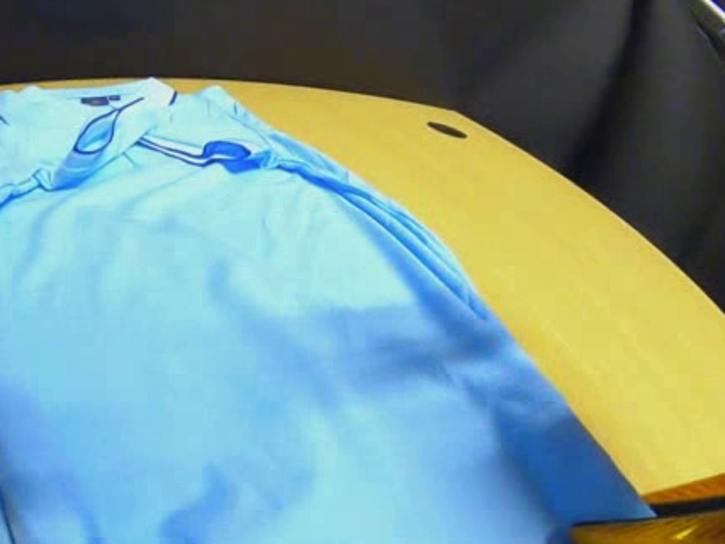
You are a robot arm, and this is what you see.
how far is the light blue shirt located at (x=224, y=369) from pixel (x=462, y=84) in real life Answer: Somewhere around 74.3 cm.
nearer the camera? pixel (x=7, y=56) or the light blue shirt located at (x=224, y=369) Answer: It looks like the light blue shirt located at (x=224, y=369) is nearer.
Find the distance between pixel (x=450, y=327) and the camera. Answer: I'd estimate 29.4 cm.
i need the depth for pixel (x=476, y=167) Answer: Roughly 61.5 cm from the viewpoint.
From where this photo was taken, how far away is pixel (x=370, y=21)? Answer: 67.3 cm.
In this picture, how far from the camera is pixel (x=462, y=84)? Answer: I'd estimate 81.1 cm.
Work out how far pixel (x=476, y=167) is from pixel (x=437, y=68). Answer: 25.9 cm or so.
Which is more close to camera, pixel (x=437, y=68) or pixel (x=350, y=447)? Answer: The closer one is pixel (x=350, y=447).
